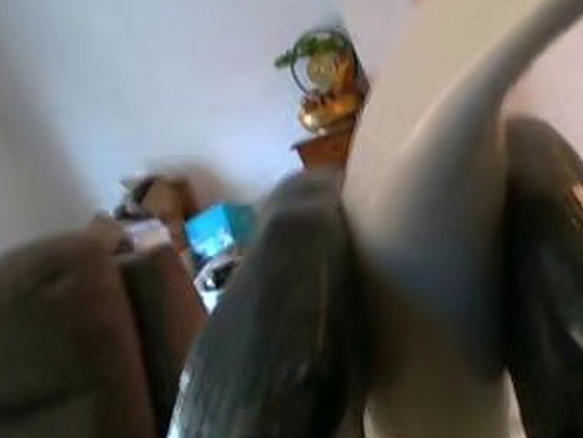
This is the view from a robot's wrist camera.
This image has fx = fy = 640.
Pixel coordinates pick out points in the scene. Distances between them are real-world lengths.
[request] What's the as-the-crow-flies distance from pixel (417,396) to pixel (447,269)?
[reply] 1.9 centimetres.
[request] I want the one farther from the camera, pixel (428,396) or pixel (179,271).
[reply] Pixel (179,271).
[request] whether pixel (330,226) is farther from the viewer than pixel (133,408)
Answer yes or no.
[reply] No.
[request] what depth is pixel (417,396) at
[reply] 8.0 centimetres.
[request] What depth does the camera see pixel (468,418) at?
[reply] 8.0 centimetres.
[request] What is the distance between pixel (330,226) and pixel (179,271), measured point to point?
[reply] 94.9 centimetres.
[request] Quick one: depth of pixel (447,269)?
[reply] 7.0 centimetres.
